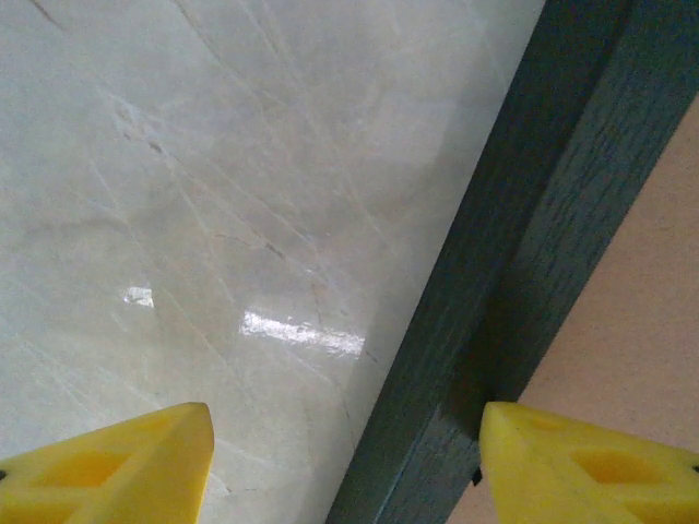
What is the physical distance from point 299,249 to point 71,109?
52 mm

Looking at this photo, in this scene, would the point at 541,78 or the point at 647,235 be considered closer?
the point at 541,78

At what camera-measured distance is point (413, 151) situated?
92 millimetres

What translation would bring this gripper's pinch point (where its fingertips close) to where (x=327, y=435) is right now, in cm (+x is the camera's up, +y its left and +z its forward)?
(-1.5, 0.5, 3.1)

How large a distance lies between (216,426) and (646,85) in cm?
12.2

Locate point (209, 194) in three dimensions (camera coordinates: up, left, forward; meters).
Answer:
(0.015, 0.028, 0.091)

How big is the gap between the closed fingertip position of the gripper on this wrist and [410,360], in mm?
23

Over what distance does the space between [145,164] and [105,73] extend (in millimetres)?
17

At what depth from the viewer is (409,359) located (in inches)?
4.14

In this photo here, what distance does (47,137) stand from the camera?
0.269 ft

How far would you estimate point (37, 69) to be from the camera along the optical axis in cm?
7.7

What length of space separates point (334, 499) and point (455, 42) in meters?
0.130

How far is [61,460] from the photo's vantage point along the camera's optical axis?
2.66 inches

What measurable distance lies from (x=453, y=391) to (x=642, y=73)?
0.067m

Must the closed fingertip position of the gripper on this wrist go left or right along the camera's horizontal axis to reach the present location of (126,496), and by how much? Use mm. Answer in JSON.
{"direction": "left", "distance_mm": 31}

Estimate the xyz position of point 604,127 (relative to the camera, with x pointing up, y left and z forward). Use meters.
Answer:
(0.023, -0.044, 0.071)

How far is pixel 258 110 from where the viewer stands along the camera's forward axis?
85 millimetres

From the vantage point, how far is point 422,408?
3.73 inches

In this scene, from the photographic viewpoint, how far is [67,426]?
11.2cm

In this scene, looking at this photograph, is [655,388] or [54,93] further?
[655,388]

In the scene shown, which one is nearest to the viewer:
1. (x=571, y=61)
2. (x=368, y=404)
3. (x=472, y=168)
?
(x=571, y=61)

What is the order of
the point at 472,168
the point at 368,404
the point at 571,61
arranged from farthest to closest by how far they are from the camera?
the point at 368,404 → the point at 472,168 → the point at 571,61

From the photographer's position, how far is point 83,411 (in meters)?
0.111

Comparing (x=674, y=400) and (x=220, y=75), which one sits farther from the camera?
(x=674, y=400)

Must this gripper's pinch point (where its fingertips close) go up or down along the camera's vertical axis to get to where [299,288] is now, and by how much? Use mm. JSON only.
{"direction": "up", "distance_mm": 29}

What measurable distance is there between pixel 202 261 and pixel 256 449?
0.061m

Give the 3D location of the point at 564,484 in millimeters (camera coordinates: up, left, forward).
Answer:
(-31, -31, 60)
